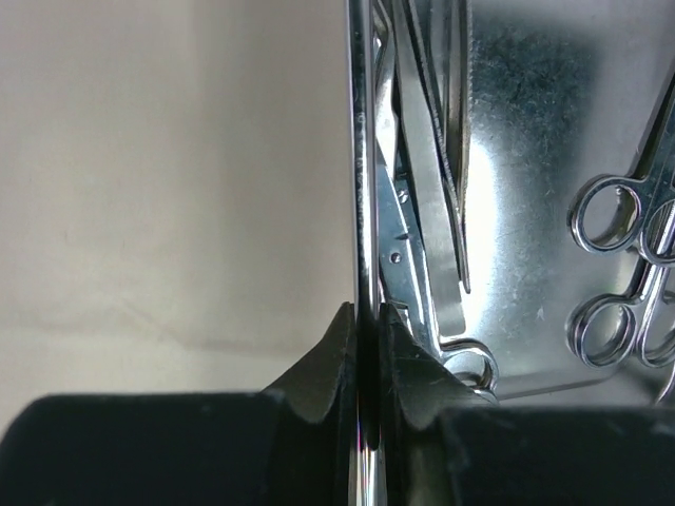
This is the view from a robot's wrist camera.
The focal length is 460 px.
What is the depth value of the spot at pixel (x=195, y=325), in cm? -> 24.5
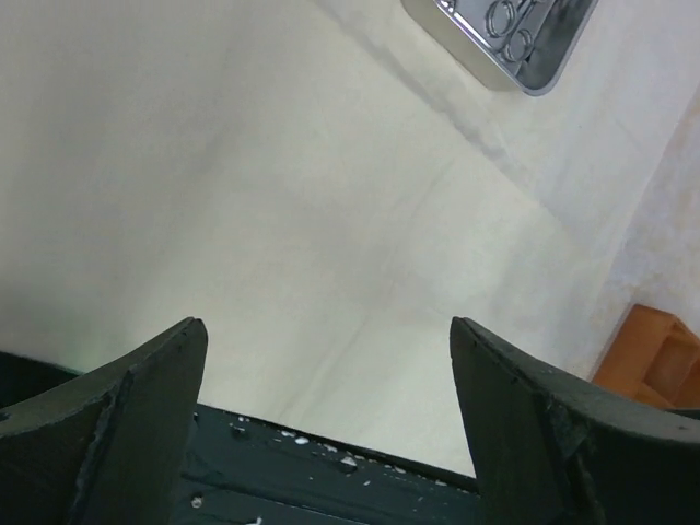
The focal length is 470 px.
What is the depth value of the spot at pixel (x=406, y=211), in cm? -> 41.5
